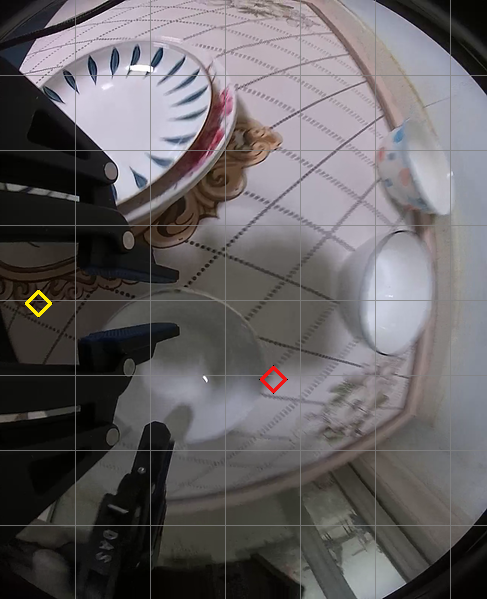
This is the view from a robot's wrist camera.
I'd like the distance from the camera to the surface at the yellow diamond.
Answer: 15.6 cm
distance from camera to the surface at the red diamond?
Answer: 21.5 cm
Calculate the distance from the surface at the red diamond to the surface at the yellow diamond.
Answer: 23.9 cm
